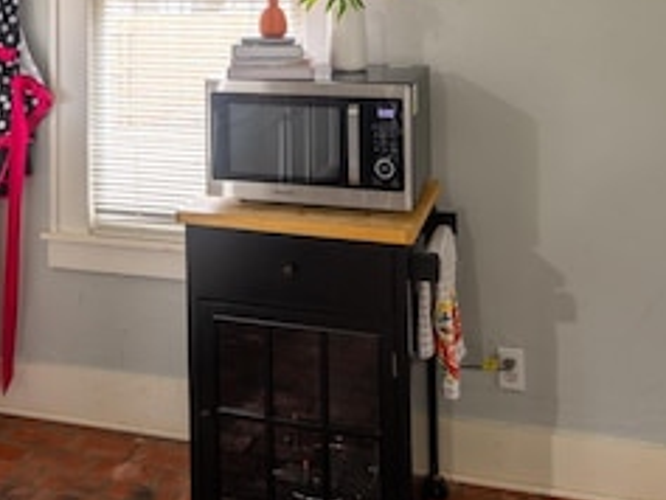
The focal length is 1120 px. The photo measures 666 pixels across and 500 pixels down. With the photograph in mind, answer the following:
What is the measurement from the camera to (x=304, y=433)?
2688 mm

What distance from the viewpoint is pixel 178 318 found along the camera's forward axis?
3433 mm

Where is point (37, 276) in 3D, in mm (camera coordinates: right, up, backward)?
(-952, -86, -3535)

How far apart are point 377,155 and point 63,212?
1263 millimetres

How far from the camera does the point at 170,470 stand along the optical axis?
327 cm

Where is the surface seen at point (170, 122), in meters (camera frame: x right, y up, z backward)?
(-0.49, 0.38, -3.34)

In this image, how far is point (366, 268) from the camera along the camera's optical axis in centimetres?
256

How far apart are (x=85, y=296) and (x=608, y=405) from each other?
5.26 feet

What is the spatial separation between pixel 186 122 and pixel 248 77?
0.57m

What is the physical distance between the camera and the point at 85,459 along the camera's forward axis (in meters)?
3.31

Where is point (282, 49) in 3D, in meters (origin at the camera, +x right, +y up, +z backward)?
(-0.13, 0.51, -2.82)

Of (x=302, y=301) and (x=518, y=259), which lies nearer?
(x=302, y=301)

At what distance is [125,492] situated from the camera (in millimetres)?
3108

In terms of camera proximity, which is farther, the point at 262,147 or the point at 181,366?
the point at 181,366

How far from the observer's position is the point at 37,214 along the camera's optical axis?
11.5 ft

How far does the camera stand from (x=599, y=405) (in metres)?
3.15

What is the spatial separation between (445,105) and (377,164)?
1.85ft

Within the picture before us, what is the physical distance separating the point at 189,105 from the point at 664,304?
4.76 ft

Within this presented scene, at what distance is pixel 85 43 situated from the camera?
3.35 m

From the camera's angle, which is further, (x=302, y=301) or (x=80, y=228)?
(x=80, y=228)

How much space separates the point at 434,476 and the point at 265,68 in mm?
1231
